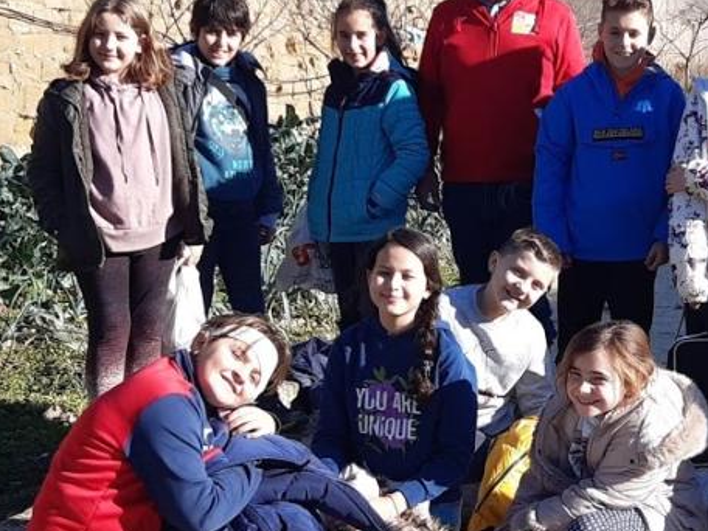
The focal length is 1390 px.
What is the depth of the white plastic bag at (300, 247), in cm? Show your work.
Opposite edges: (303, 206), (303, 290)
Actual span ≈ 29.9 cm
Span in pixels = 290 - 206 = 84 px
Depth = focal length · actual span / span in pixels = 1390 · 29.9 / 84 = 494.8 cm
